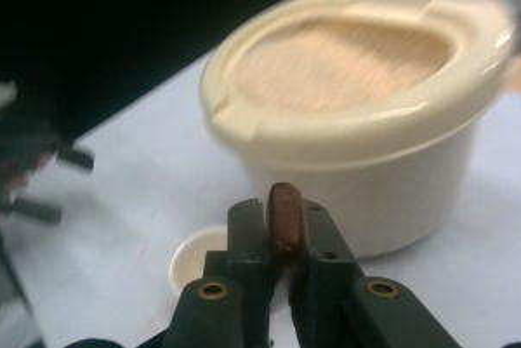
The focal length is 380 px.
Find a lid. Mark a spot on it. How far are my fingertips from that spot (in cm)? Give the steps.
Where the fingertips would meet: at (270, 230), depth ≈ 11.2 cm
Lid: at (348, 80), depth ≈ 25.3 cm
Forward = object depth - fingertip depth = 25.3 - 11.2 = 14.1 cm
Right of the fingertips ≈ 6.3 cm
Down from the fingertips ≈ -9.2 cm
Distance = √(forward² + right² + down²) = √(14.1² + 6.3² + (-9.2)²) = 18.0 cm
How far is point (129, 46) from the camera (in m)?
1.02
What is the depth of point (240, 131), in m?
0.22
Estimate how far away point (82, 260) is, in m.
0.41
